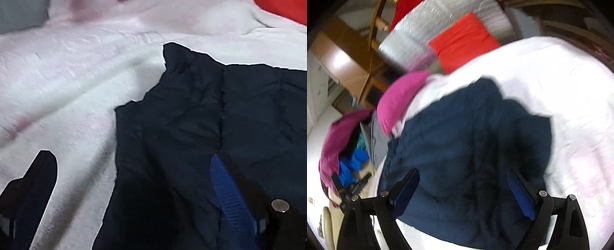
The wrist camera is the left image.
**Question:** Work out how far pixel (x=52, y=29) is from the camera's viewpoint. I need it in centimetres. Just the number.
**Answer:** 38.9

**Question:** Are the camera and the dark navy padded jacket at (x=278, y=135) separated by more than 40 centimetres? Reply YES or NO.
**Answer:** NO

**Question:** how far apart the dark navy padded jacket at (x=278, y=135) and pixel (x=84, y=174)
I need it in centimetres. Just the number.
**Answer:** 18.4

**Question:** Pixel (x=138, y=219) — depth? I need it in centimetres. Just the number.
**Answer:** 14.9

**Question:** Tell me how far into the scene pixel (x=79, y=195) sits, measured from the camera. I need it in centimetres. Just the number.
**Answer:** 21.0

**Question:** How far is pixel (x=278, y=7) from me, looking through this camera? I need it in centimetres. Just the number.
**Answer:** 61.4

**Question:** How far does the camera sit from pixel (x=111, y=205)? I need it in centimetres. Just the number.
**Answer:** 15.4

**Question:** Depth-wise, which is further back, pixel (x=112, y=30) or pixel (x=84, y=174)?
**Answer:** pixel (x=112, y=30)

